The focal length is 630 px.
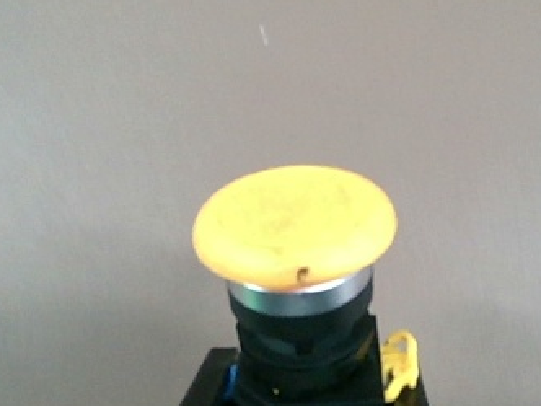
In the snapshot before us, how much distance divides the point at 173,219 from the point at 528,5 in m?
0.19

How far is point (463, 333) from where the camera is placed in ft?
0.84

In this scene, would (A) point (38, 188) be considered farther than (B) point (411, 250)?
Yes

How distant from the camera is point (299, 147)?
277 mm

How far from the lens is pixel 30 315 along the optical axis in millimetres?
278

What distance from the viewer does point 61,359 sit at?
27.4 centimetres

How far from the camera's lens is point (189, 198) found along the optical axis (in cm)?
27.8

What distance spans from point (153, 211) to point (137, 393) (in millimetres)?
75

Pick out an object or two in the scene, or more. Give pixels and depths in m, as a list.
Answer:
- round orange cap (297, 233): 0.116 m

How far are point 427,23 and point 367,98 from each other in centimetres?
4.6

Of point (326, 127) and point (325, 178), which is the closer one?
point (325, 178)

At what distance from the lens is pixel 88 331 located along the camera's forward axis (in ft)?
0.90

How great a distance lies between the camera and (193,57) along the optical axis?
0.29 m

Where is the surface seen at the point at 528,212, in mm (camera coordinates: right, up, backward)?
(111, -4, -260)

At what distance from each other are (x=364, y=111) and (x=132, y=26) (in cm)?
11.3

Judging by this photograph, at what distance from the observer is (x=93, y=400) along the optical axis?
26.9cm

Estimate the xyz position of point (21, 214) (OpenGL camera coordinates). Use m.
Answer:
(-0.105, -0.004, -0.286)

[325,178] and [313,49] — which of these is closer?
[325,178]
